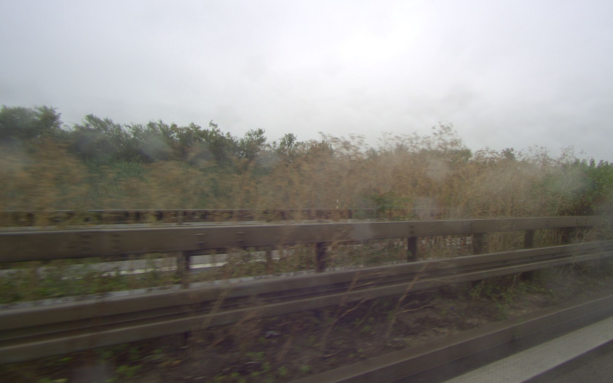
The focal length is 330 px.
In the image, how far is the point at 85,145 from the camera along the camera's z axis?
81.7 feet

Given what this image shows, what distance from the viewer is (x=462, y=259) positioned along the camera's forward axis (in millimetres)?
3861

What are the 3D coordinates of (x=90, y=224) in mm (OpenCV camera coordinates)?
(-1899, 283, 3004)

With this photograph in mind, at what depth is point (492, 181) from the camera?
18.5 ft

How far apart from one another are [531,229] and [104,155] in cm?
2616

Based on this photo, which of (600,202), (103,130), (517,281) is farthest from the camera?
(103,130)

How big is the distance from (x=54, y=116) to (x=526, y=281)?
2977 cm

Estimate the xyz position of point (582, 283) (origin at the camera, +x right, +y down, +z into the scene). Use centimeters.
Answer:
(439, 140, 517)

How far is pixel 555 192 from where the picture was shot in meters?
5.81

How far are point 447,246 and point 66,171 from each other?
466 centimetres

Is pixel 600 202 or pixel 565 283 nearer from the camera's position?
pixel 565 283

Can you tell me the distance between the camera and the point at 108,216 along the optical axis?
274 cm

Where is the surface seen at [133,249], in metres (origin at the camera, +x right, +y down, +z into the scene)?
(-1.27, 0.41, 2.50)

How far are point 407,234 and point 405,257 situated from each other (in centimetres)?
64

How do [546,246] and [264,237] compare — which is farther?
[546,246]

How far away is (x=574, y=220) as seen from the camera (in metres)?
5.80

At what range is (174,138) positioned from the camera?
28.5 m

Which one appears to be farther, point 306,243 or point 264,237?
point 306,243

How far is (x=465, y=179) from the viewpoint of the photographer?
16.9 ft

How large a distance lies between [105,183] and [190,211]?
2.92 feet

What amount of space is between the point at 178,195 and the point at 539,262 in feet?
16.1

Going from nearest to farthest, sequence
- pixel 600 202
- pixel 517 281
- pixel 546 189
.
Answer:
pixel 517 281 < pixel 546 189 < pixel 600 202

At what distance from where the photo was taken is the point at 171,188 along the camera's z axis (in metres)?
2.90
